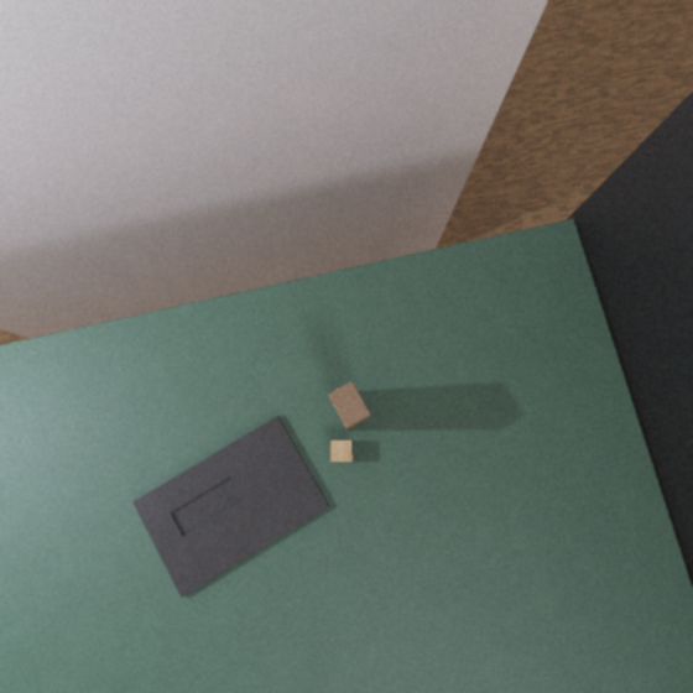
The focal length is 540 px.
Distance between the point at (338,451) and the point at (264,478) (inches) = 3.8 inches
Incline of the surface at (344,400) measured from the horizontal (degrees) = 0 degrees
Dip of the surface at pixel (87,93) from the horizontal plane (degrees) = 90 degrees
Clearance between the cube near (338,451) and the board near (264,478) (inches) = 1.1 inches
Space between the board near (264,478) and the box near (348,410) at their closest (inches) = 2.5 inches
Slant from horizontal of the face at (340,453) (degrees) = 0 degrees
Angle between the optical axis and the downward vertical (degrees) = 10 degrees
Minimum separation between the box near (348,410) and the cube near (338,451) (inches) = 0.5 inches
